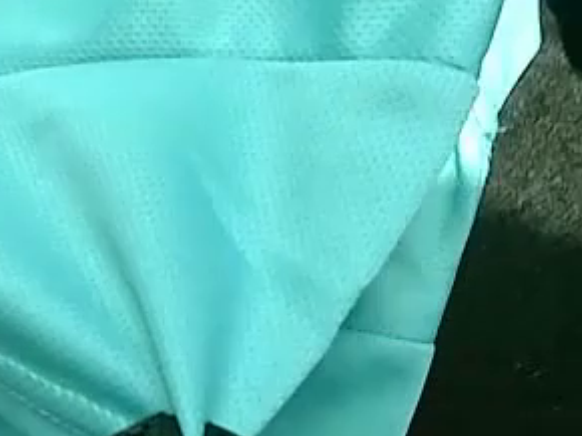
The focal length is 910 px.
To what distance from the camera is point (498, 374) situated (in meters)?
0.237

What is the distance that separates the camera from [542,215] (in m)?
0.235

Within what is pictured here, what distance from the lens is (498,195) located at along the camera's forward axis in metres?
0.233

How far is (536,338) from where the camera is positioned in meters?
0.237

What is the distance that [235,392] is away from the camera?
0.465 ft

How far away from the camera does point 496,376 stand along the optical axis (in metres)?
0.237
